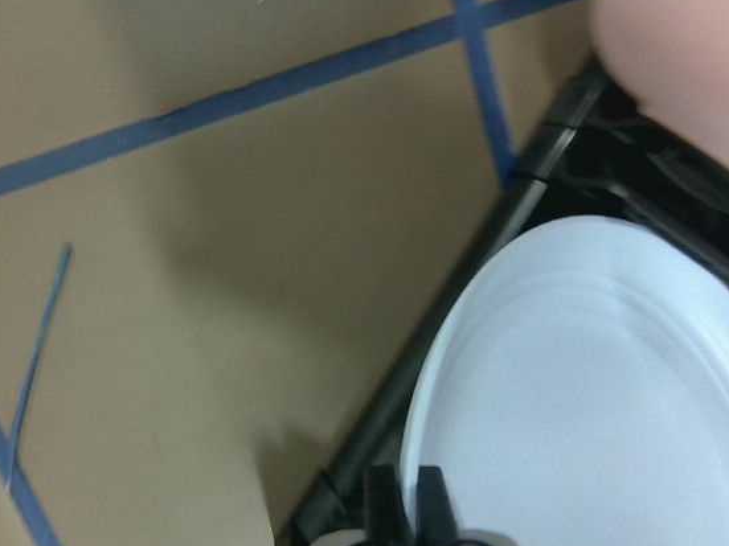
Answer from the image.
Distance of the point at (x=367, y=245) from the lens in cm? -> 27.1 cm
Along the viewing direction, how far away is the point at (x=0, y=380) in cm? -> 24.8 cm
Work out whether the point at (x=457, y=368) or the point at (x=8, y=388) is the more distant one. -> The point at (x=8, y=388)
